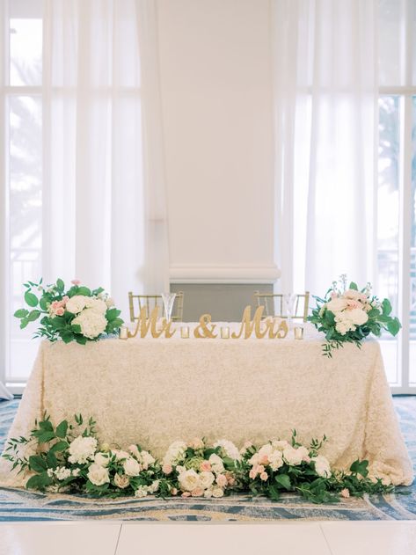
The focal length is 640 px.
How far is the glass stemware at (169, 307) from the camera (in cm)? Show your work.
Edge pixels: (166, 293), (168, 322)
True size ≈ 14.3 cm
Size in the image = sqrt((168 - 166)^2 + (322 - 293)^2) = 29 px
Depth = focal length * true size / size in the image = 640 * 14.3 / 29 = 315.6 cm
